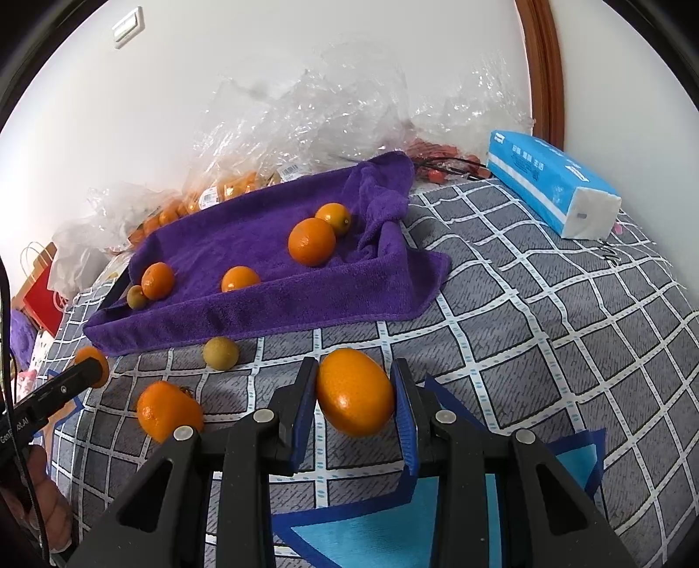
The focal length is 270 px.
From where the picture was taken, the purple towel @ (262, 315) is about 0.17 m away.
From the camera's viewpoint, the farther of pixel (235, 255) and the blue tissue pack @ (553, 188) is pixel (235, 255).
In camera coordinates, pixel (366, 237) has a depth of 0.20 m.
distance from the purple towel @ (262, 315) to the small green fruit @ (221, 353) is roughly 0.04 m
